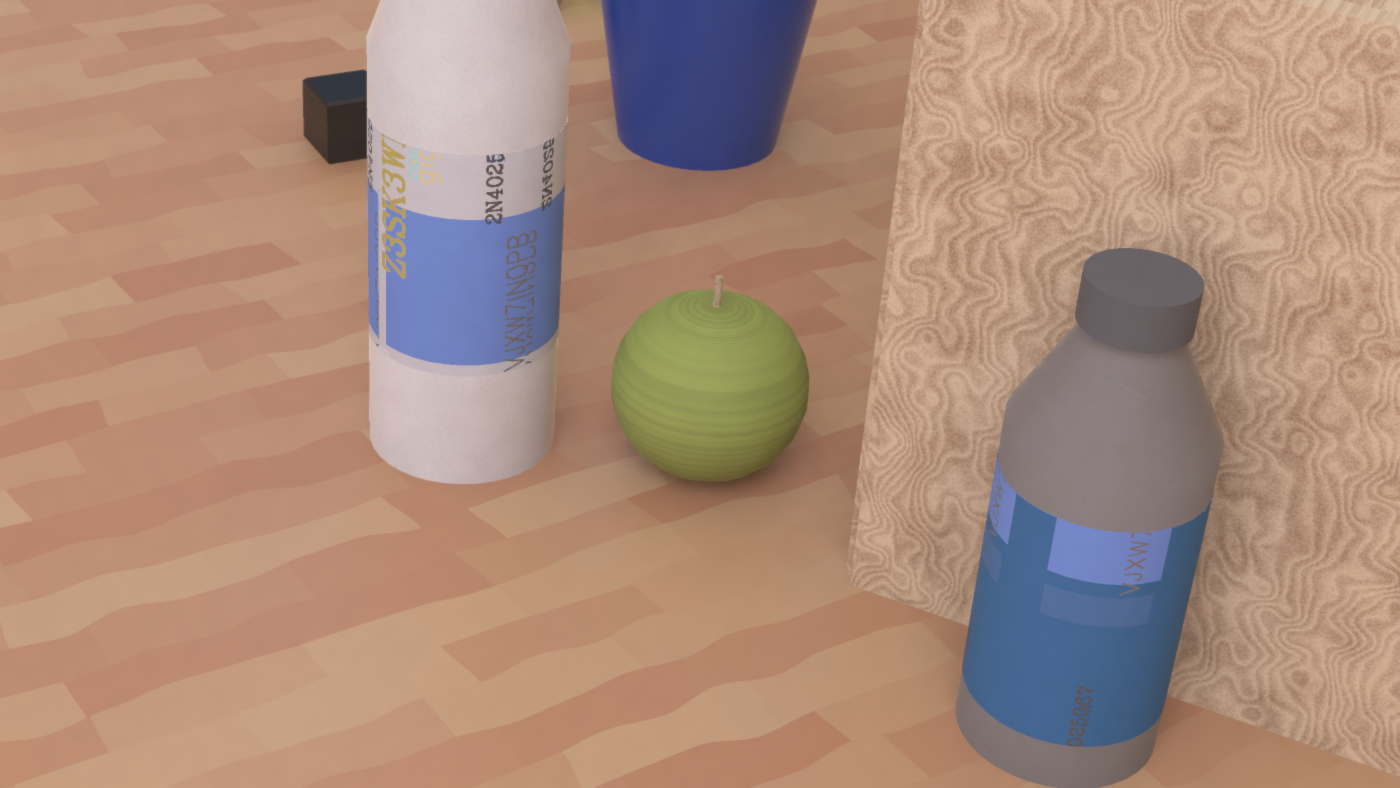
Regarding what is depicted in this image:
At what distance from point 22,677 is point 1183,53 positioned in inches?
13.82

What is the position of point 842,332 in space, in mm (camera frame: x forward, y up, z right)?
(809, 22, 51)

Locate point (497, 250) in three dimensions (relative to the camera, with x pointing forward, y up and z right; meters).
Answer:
(0.669, 0.043, -0.060)

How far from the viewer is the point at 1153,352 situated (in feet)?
1.805

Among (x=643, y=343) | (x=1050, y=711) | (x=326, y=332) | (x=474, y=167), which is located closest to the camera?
(x=1050, y=711)

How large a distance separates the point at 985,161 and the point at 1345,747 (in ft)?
0.635

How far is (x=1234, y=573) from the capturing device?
616 millimetres

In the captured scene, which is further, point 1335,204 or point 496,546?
point 496,546

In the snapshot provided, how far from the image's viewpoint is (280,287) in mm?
808

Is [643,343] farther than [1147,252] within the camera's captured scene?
Yes

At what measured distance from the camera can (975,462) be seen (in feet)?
2.094

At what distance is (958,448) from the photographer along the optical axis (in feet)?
2.096

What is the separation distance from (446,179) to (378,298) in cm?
5.5

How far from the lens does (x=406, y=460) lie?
0.710 metres

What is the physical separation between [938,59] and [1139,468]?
0.393 feet

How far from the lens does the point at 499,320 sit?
26.84 inches

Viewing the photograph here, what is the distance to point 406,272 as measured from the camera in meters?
0.675

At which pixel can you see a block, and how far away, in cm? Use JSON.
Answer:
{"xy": [336, 115], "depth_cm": 88.3}
